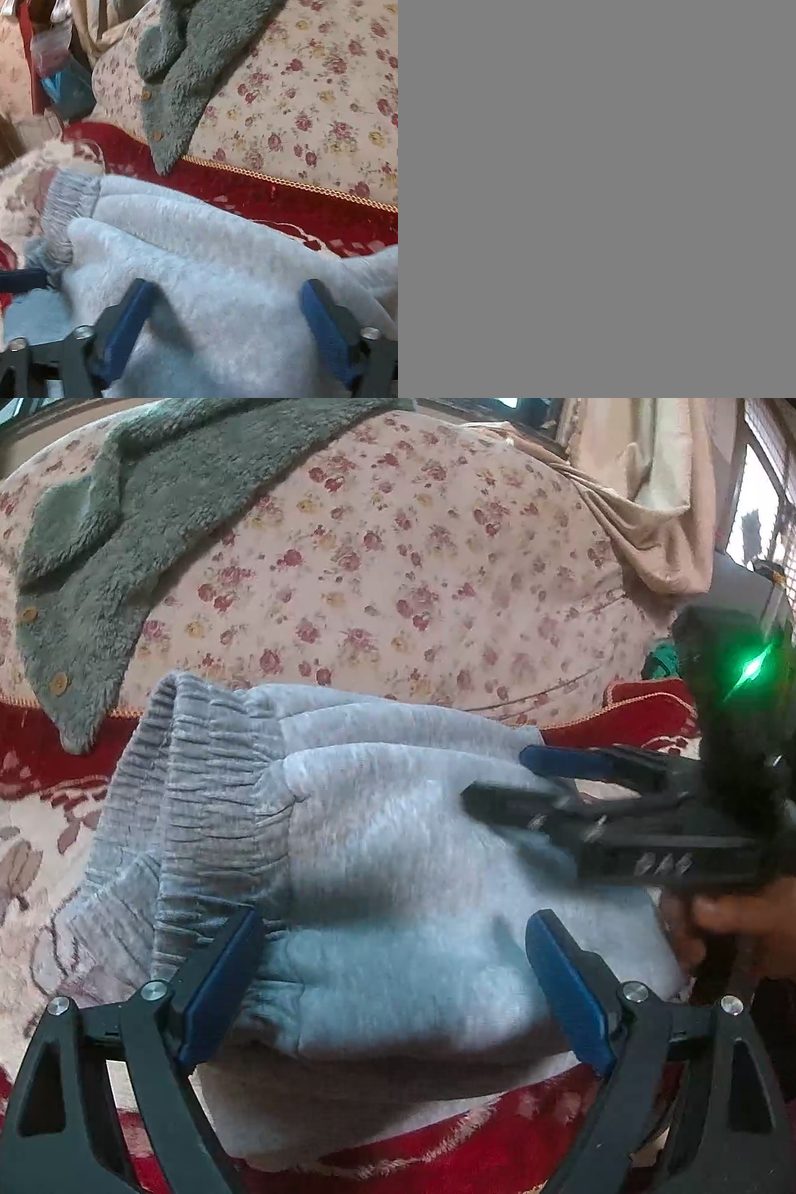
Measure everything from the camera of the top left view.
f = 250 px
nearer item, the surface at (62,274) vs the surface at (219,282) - the surface at (219,282)
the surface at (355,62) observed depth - 11.3 inches
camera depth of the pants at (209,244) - 5.3 inches
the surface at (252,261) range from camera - 4.9 inches
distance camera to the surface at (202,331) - 4.1 inches
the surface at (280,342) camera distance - 3.7 inches
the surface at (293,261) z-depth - 4.6 inches
